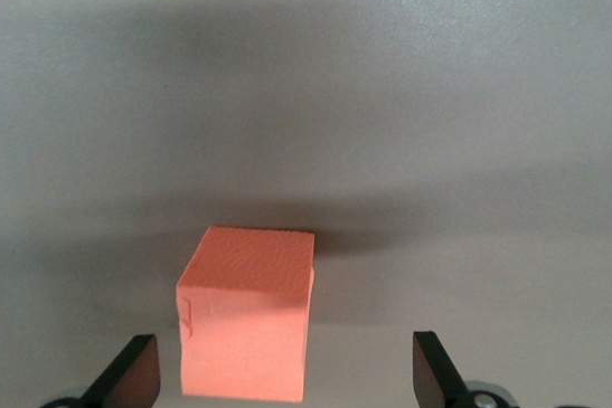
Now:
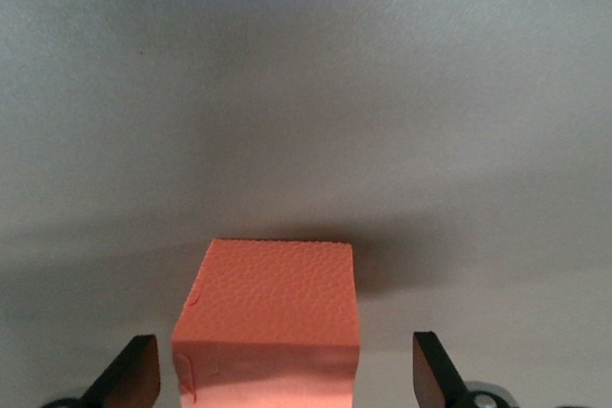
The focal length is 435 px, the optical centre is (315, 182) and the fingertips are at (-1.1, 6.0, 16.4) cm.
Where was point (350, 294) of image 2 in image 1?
[307, 266]
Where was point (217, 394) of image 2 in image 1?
[207, 329]
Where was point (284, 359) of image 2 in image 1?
[256, 304]
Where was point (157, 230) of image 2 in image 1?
[166, 216]
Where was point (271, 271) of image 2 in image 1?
[251, 248]
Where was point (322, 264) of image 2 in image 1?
[290, 246]
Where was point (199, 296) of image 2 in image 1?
[197, 262]
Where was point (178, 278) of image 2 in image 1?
[181, 253]
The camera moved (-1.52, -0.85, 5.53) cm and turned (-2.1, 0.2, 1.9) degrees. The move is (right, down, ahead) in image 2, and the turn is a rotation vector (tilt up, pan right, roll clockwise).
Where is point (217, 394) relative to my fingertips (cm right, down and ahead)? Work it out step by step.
Same point in image 1: (207, 329)
Lens distortion: small
Without the rotation = (207, 329) rotated by (2.1, -0.2, -1.9) degrees = (211, 315)
Parallax in y = 315 - 394 = -79 px
Pixels from centre = 315 - 182 = 133 px
Depth = (focal length × move down - pixels from centre × move ahead) / parallax = (435 × (-0.85) - 133 × 5.53) / (-79) = (-369.75 - 735.49) / (-79) = -1105.24 / (-79) = 14.0 cm
Right of the camera = (x - centre x) × depth / focal length = (217 - 315) × 14.0 / 435 = -3.2 cm
Down from the camera = (y - centre y) × depth / focal length = (394 - 182) × 14.0 / 435 = 6.8 cm
From the fingertips = (right, down, depth) - fingertips = (-3.2, 6.8, 14.0) - (-1.1, 6.0, 16.4) = (-2.1, 0.8, -2.4) cm
Is that point where the fingertips would close? maybe
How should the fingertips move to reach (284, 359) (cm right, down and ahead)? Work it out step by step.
Same point in image 1: (256, 304)
Lens distortion: small
Without the rotation = (256, 304) rotated by (2.1, -0.2, -1.9) degrees = (259, 289)
Parallax in y = 289 - 359 = -70 px
Pixels from centre = 289 - 182 = 107 px
Depth = (focal length × move down - pixels from centre × move ahead) / parallax = (435 × (-0.85) - 107 × 5.53) / (-70) = (-369.75 - 591.71) / (-70) = -961.46 / (-70) = 13.7 cm
Right of the camera = (x - centre x) × depth / focal length = (284 - 315) × 13.7 / 435 = -1.0 cm
Down from the camera = (y - centre y) × depth / focal length = (359 - 182) × 13.7 / 435 = 5.6 cm
From the fingertips = (right, down, depth) - fingertips = (-1.0, 5.6, 13.7) - (-1.1, 6.0, 16.4) = (0.1, -0.4, -2.7) cm
Is that point where the fingertips would close? maybe
